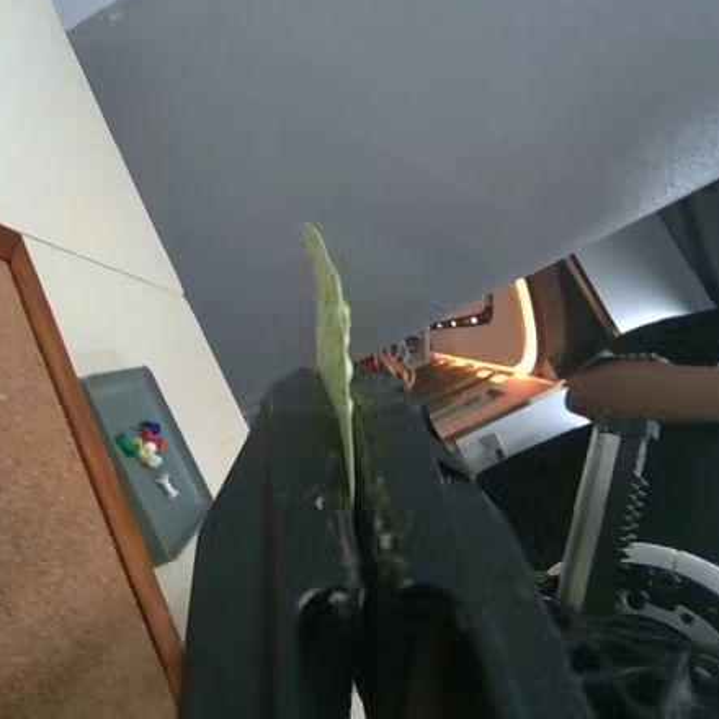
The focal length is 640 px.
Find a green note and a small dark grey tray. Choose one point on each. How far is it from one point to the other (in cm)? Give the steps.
Green note: pixel (335, 383), depth ≈ 8.3 cm
Small dark grey tray: pixel (126, 399), depth ≈ 32.3 cm
Gap across the image ≈ 8.7 cm
Depth gap = 32.3 − 8.3 = 24.0 cm
Straight-line distance = √(gap across the image² + depth gap²) = √(8.7² + 24.0²) = 25.5 cm
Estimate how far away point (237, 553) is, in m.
0.061
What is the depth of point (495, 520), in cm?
6.4
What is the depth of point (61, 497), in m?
0.213
